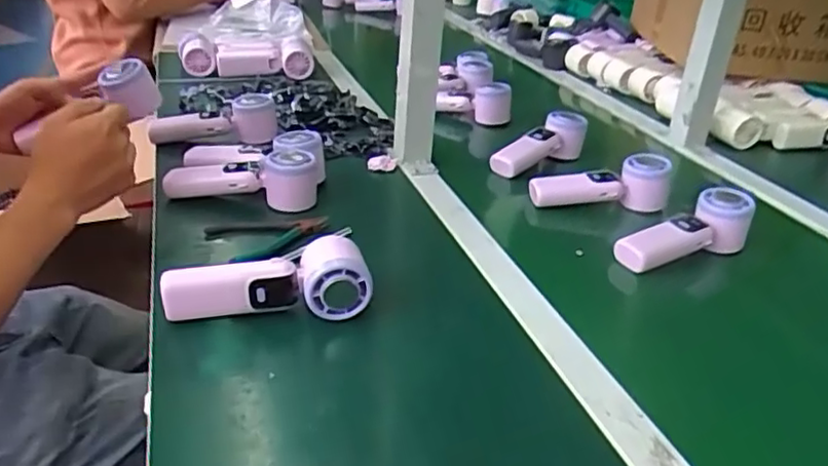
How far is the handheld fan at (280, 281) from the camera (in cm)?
56.7
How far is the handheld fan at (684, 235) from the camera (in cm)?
71.1
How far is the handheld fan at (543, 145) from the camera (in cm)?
91.4
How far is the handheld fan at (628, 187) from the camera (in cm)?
80.5
